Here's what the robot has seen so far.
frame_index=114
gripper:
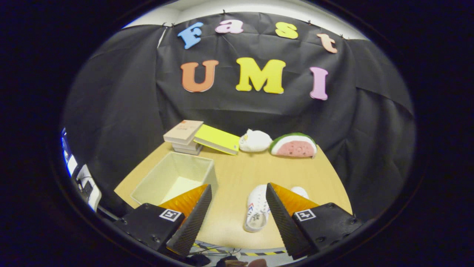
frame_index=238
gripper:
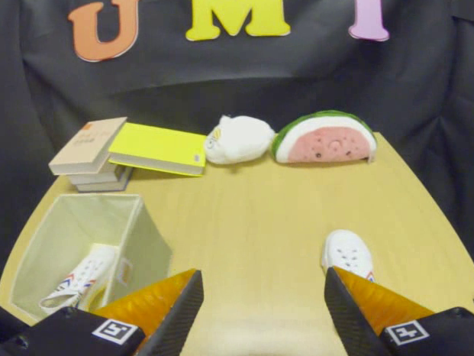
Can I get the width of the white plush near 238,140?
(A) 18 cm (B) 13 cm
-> A
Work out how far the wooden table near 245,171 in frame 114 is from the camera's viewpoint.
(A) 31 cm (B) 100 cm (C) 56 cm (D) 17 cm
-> C
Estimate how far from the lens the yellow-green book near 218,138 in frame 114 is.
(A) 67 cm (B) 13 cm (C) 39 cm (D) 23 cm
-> A
